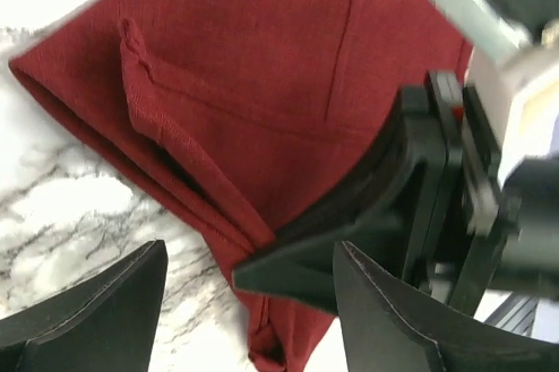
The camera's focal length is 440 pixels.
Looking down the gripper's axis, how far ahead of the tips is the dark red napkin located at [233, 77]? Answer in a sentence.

It's 9.7 cm.

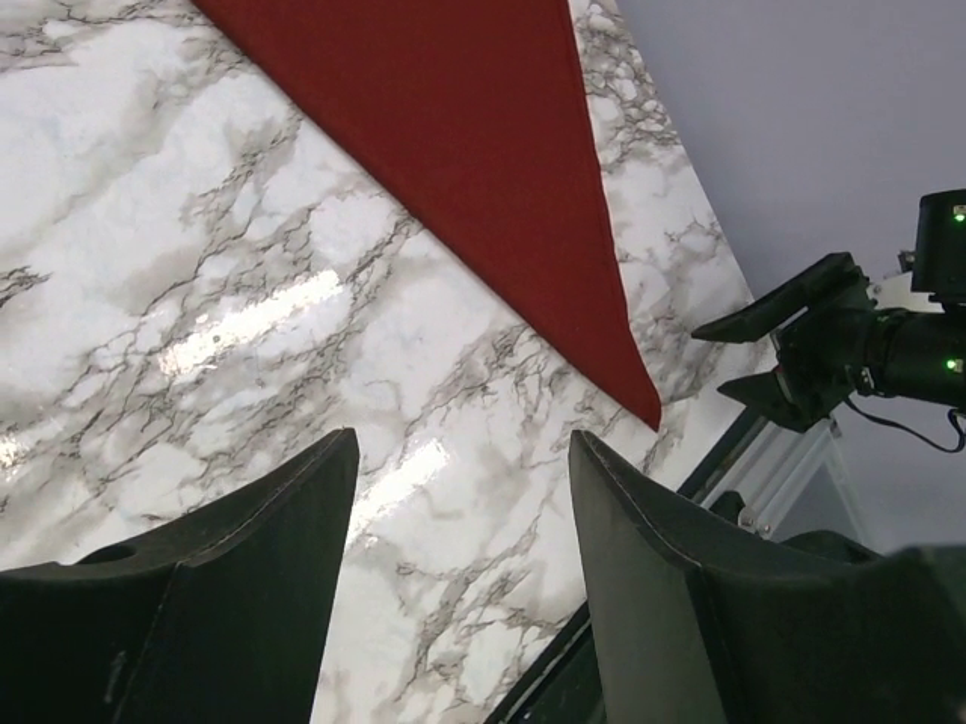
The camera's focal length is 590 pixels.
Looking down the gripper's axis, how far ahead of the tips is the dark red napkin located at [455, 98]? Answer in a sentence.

It's 37.0 cm.

